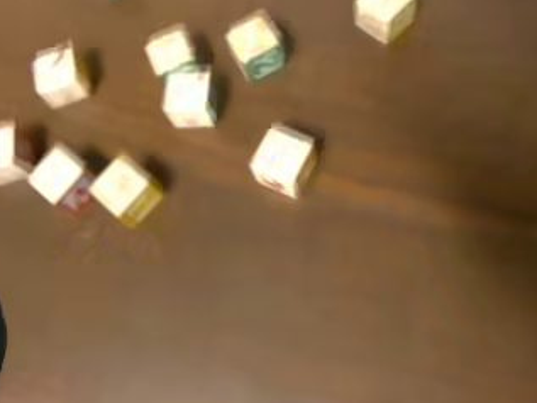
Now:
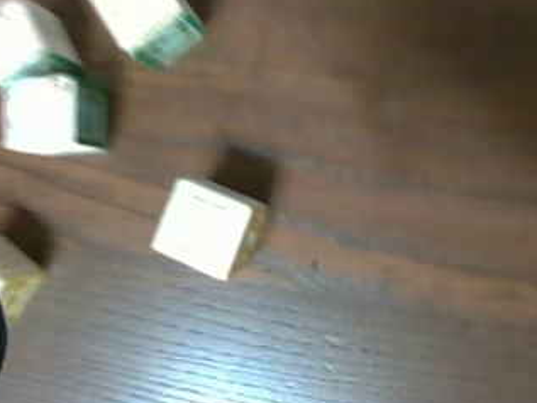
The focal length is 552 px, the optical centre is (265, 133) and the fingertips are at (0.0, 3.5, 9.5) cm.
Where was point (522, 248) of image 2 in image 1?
[471, 189]
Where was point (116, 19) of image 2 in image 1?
[240, 45]
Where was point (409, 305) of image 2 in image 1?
[405, 219]
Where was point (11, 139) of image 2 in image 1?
[166, 104]
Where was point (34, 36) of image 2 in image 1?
[188, 50]
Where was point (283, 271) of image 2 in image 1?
[324, 198]
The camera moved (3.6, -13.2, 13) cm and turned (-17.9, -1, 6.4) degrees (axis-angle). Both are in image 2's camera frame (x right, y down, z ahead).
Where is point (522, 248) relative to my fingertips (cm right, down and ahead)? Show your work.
In image 1: (471, 189)
Lens distortion: small
Corrected for the turn = (471, 189) rotated by (17.9, 1, -6.4) degrees = (483, -10)
Parallax in y = -10 − 248 = -258 px
Pixels from centre = -10 − 133 = -143 px
Depth = (focal length × move down − pixels from centre × move ahead) ÷ parallax = (552 × (-13.2) − (-143) × 13) ÷ (-258) = (-7286.4 − (-1859)) ÷ (-258) = -5427.4 ÷ (-258) = 21.0 cm
Right of the camera = (x − centre x) × depth ÷ focal length = (522 − 265) × 21.0 ÷ 552 = 9.8 cm
Down from the camera = (y − centre y) × depth ÷ focal length = (248 − 133) × 21.0 ÷ 552 = 4.4 cm
From the fingertips = (right, down, depth) − fingertips = (9.8, 4.4, 21.0) − (0.0, 3.5, 9.5) = (9.8, 0.9, 11.5) cm
Between the fingers? no
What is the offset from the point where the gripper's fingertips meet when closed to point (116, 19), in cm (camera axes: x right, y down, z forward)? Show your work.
In image 1: (240, 45)
Lens distortion: small
Corrected for the turn = (240, 45) rotated by (17.9, 1, -6.4) degrees = (227, -144)
Parallax in y = -144 − 19 = -163 px
Pixels from centre = -144 − 133 = -277 px
Depth = (focal length × move down − pixels from centre × move ahead) ÷ parallax = (552 × (-13.2) − (-277) × 13) ÷ (-163) = (-7286.4 − (-3601)) ÷ (-163) = -3685.4 ÷ (-163) = 22.6 cm
Right of the camera = (x − centre x) × depth ÷ focal length = (116 − 265) × 22.6 ÷ 552 = -6.1 cm
Down from the camera = (y − centre y) × depth ÷ focal length = (19 − 133) × 22.6 ÷ 552 = -4.7 cm
From the fingertips = (right, down, depth) − fingertips = (-6.1, -4.7, 22.6) − (0.0, 3.5, 9.5) = (-6.1, -8.2, 13.1) cm
Between the fingers? no
